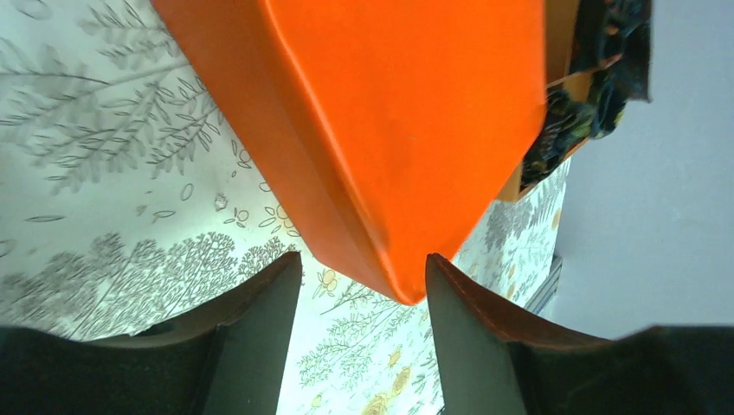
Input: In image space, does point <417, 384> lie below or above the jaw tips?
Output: below
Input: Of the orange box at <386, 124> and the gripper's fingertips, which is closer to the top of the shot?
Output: the orange box at <386, 124>
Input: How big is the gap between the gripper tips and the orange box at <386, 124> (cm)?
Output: 5.3 cm
